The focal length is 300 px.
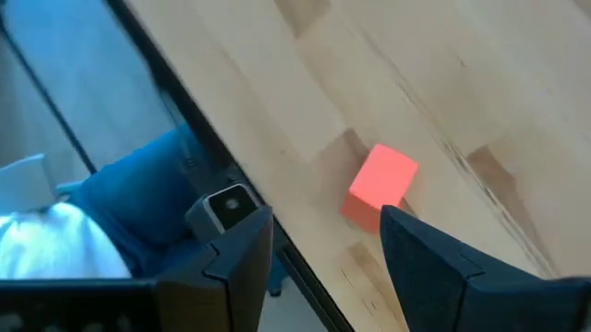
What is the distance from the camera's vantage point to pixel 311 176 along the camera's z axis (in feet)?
0.733

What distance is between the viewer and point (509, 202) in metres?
0.171

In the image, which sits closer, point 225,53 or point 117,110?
point 225,53

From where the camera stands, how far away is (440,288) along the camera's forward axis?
69mm

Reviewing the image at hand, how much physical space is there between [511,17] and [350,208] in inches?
5.47

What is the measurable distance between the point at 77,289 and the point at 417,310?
0.251 feet

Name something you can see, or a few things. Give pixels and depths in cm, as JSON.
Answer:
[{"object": "red block", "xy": [380, 185], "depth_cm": 18.2}]

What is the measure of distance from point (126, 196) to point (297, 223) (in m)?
0.506

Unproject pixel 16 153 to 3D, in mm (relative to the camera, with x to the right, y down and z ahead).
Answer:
(-2017, -94, 2094)

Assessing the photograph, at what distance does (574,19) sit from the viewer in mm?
145

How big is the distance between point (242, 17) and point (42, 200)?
0.561 m

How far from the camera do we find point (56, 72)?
170.5 cm

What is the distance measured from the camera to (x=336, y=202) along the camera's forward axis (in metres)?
0.218

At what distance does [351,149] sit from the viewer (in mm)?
206

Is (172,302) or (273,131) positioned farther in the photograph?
(273,131)

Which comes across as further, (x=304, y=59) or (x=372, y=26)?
(x=304, y=59)

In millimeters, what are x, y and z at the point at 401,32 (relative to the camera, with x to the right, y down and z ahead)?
(60, -81, 179)

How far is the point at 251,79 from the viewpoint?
230 millimetres
